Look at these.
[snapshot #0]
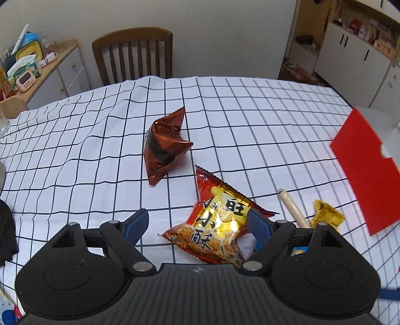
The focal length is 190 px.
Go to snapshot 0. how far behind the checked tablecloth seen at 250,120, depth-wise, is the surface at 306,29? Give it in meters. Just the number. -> 1.583
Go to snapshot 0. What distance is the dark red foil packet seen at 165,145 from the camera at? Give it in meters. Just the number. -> 0.231
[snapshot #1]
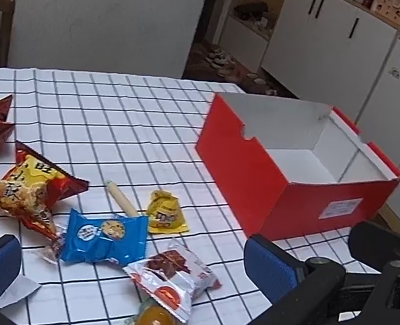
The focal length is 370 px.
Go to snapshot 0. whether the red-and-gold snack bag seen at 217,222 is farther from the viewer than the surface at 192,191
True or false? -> false
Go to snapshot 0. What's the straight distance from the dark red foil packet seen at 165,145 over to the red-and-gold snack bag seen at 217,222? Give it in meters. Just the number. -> 0.117
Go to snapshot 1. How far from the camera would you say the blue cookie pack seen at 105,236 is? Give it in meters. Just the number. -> 0.366
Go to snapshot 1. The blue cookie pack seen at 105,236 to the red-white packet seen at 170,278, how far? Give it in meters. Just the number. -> 0.080
